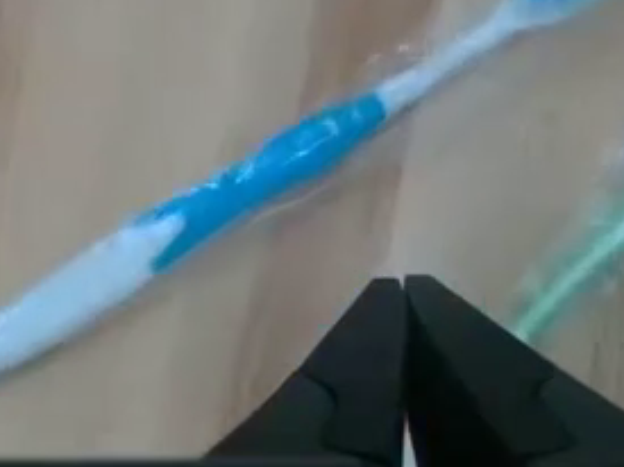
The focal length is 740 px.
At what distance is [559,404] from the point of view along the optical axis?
6.7cm

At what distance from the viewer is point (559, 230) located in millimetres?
150

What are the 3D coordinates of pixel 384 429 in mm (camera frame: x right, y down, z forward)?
(6, 17, 64)

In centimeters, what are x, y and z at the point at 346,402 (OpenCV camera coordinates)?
(0.3, 1.5, 6.8)

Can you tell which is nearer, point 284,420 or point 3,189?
point 284,420

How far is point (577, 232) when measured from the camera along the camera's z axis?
149 mm

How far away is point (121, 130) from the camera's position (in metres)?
0.178

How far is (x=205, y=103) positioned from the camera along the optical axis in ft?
0.569

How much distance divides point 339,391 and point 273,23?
12.1 centimetres

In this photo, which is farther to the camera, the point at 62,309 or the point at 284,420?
the point at 62,309

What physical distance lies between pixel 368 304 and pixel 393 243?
0.213ft

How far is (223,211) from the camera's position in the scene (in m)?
0.162

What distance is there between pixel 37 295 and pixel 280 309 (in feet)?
0.185

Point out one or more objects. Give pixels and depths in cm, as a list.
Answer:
- loose brushes [289,171]: 16.0 cm

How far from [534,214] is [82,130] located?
108 mm

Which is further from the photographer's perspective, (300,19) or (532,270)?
(300,19)

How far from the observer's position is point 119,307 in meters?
0.171

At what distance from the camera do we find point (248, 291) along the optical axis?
6.47 inches
